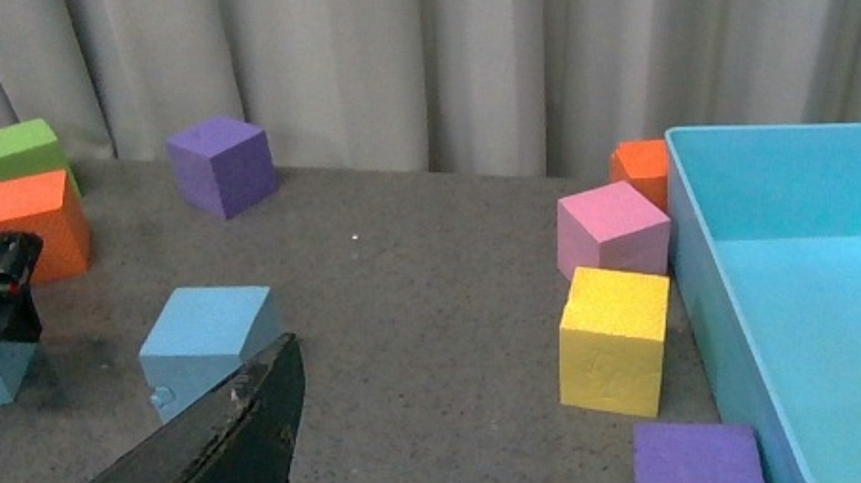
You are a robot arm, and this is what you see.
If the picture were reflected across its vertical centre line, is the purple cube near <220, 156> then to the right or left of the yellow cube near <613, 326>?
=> Right.
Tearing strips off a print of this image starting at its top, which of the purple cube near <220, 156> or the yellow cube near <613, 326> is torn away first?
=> The purple cube.
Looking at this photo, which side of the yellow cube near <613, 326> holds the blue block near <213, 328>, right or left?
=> Left.
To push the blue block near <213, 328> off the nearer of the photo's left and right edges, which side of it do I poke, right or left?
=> Right.
